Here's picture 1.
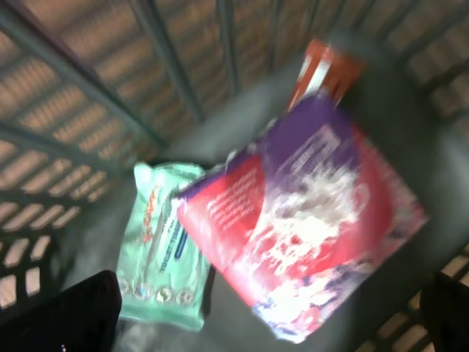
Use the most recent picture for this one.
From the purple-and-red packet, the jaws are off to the left as seen in the photo.
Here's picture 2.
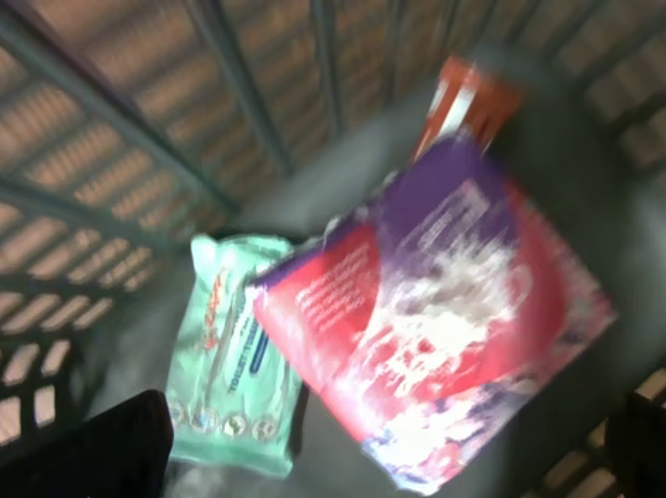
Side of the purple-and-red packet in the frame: right.
